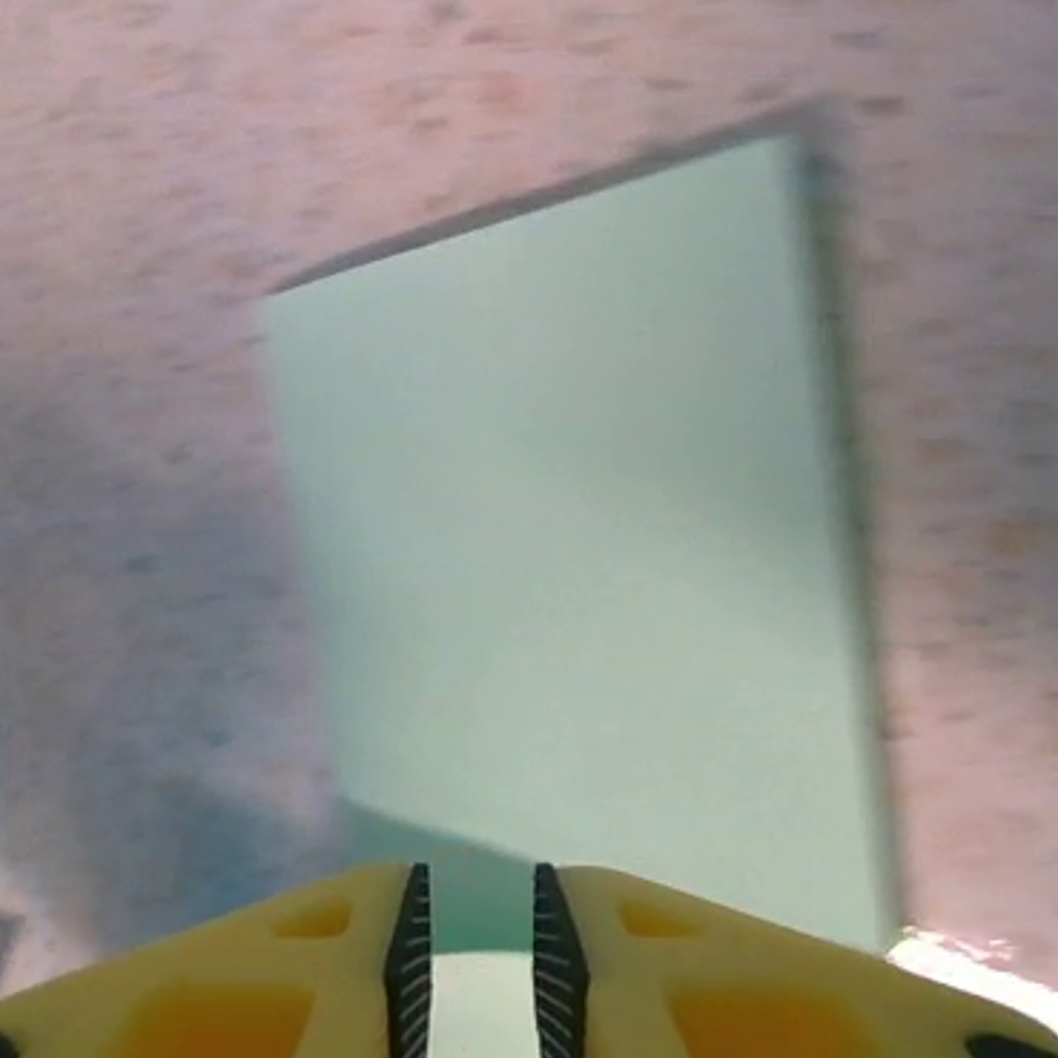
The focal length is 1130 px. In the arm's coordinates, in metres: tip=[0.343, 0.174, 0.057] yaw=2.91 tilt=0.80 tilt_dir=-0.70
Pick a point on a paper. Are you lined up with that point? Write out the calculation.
Paper: pixel (594, 549)
Spot straight below the gripper: (784, 754)
Gap right in the image: about -0.028 m
Gap up in the image: about 0.021 m
Image right, in the arm's axes = (cos(yaw), sin(yaw)) = (cos(2.91), sin(2.91)) = (-0.973, 0.230)
Image up, in the arm's axes = (-sin(yaw), cos(yaw)) = (-0.230, -0.973)
Move = gap right * image right + gap up * image up = -0.028 * (-0.973, 0.230) + 0.021 * (-0.230, -0.973) = (0.022, -0.027) m
New position = tip + move = (0.343, 0.174) + (0.022, -0.027) = (0.365, 0.147) m
Length of the move = sqrt(0.022^2 + (-0.027)^2) = 0.035 m
Lined up (within 0.02 m)? 0.035 >= 0.02, so no
